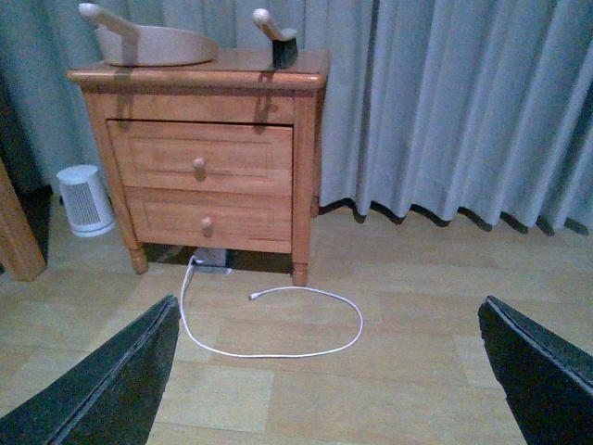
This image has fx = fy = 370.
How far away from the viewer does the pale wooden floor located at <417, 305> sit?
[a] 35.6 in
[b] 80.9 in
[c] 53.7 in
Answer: a
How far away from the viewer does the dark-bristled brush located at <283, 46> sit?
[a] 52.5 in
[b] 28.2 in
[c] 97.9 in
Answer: b
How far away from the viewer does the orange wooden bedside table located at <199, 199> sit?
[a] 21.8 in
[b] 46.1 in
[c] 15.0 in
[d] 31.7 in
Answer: d
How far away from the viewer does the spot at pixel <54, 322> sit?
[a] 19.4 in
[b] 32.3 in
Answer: b
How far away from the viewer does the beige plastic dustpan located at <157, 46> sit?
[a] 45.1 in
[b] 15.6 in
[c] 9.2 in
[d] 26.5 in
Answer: d
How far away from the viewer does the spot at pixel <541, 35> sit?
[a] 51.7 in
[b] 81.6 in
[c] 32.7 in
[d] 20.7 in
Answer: c
